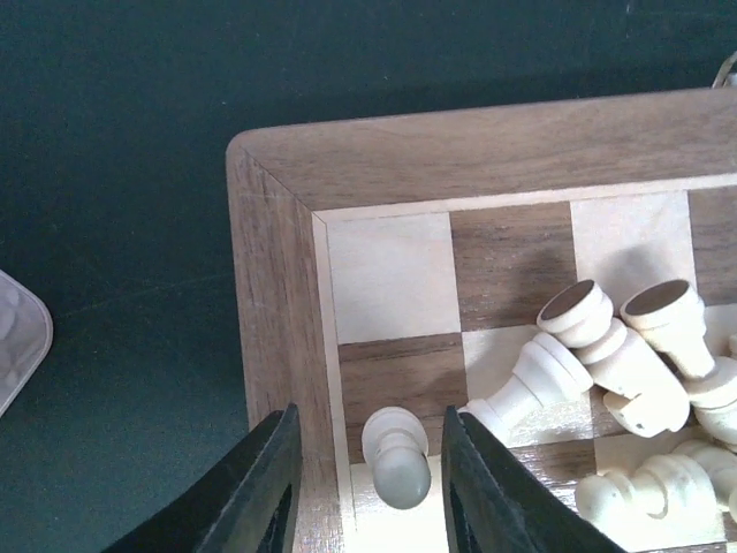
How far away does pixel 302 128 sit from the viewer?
0.366 feet

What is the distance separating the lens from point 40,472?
0.440 feet

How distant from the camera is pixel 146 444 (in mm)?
135

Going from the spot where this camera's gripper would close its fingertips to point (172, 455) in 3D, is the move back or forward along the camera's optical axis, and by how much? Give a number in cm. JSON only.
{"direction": "forward", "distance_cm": 3.9}

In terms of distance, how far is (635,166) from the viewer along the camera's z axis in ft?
0.371

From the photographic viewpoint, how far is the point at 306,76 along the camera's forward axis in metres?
0.136

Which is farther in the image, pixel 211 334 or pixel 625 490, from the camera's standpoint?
pixel 211 334

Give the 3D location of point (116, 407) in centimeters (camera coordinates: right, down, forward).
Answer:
(-7.6, 3.8, 13.5)

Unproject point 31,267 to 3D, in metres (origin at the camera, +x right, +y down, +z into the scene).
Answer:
(-0.102, -0.003, 0.135)

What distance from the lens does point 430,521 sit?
0.111m

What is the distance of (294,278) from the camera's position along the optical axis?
0.111 meters

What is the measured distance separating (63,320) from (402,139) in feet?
0.371

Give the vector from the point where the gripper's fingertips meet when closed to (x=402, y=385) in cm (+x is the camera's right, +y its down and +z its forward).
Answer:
(0.7, -0.7, 1.6)

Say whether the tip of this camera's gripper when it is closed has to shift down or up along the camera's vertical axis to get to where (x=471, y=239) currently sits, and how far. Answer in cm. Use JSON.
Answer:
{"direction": "up", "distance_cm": 4.3}

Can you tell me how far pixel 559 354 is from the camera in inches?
3.82

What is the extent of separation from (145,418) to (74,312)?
3.9 centimetres

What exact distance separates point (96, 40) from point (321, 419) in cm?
13.1

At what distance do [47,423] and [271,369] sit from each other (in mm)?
80

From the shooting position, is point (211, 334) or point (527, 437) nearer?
point (527, 437)

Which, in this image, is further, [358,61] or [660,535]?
[358,61]

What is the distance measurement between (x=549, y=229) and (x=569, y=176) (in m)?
0.014

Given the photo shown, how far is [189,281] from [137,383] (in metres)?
0.034

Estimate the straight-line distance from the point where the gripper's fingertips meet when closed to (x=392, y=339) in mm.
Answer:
25

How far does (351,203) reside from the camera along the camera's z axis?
11.2 centimetres

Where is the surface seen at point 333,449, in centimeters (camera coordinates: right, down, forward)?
(-0.9, 4.2, 11.1)
